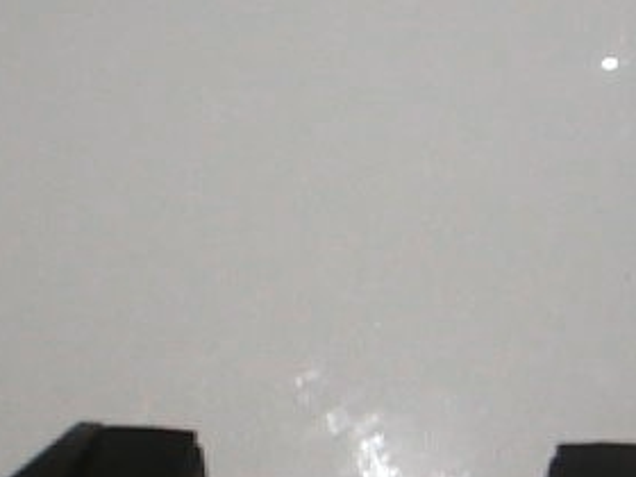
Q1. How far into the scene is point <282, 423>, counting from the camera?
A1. 44.2 cm

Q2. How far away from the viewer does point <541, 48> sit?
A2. 58.9 cm

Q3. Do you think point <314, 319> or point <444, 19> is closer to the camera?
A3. point <314, 319>

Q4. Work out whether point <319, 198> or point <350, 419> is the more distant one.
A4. point <319, 198>

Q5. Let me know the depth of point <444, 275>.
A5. 48.5 cm

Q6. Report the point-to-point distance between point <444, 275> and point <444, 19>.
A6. 19.4 cm

